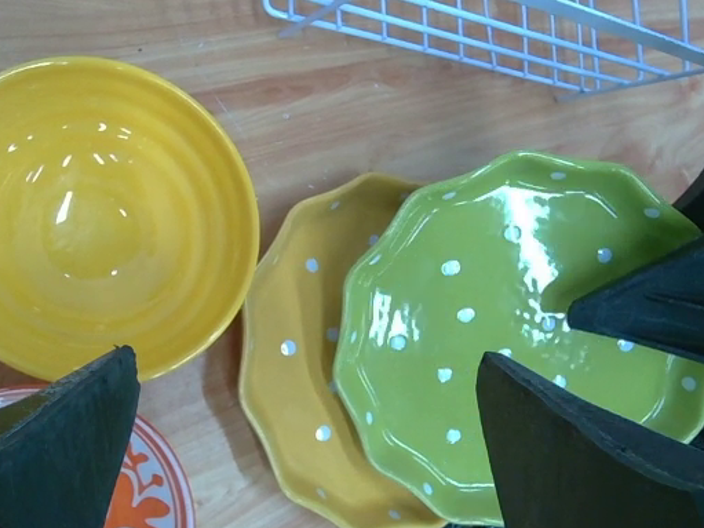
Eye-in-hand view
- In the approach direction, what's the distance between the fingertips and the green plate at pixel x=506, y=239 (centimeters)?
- 12.5 cm
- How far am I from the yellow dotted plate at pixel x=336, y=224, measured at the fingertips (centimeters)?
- 18.3 cm
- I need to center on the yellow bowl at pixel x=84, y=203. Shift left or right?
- left
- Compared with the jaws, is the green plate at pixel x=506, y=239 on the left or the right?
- right
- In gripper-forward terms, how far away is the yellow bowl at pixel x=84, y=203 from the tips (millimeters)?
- 105 mm
